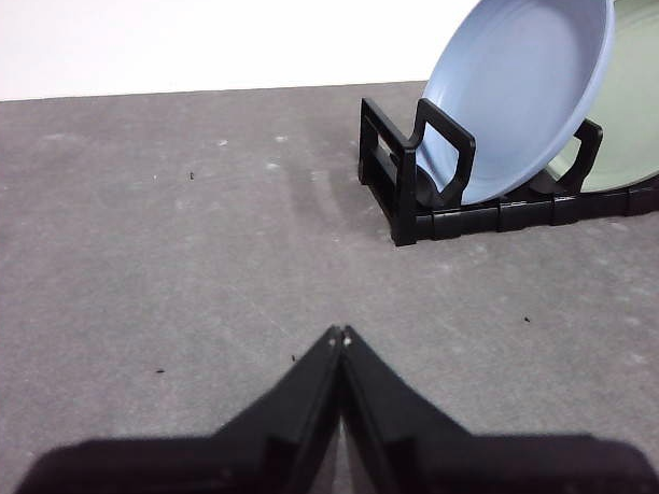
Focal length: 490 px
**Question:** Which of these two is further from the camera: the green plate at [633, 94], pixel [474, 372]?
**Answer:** It would be the green plate at [633, 94].

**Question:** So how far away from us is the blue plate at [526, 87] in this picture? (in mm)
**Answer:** 378 mm.

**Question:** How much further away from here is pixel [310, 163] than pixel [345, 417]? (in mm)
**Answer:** Roughly 382 mm.

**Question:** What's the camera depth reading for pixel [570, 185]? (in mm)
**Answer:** 387 mm, roughly.

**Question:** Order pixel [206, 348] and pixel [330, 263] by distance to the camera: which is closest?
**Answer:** That would be pixel [206, 348].

